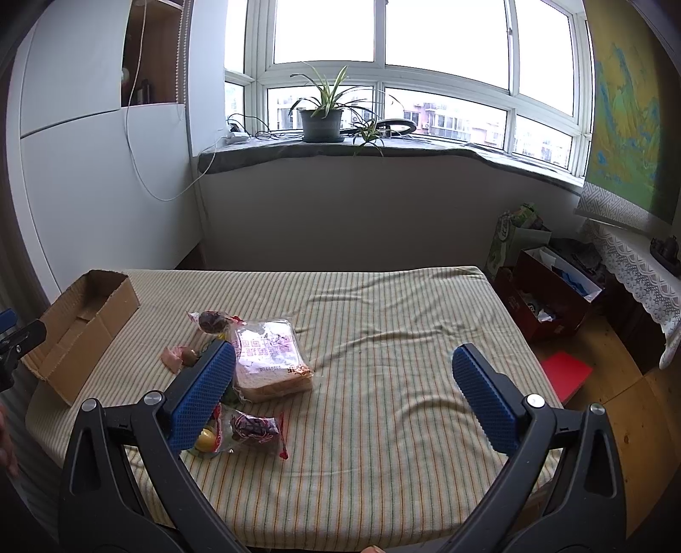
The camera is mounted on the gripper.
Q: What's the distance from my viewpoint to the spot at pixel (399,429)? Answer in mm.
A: 226mm.
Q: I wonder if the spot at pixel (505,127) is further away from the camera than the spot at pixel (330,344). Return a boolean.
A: True
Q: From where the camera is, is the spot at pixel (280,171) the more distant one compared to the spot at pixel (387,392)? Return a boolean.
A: True
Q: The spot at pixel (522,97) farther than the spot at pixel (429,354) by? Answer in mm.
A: 797mm.
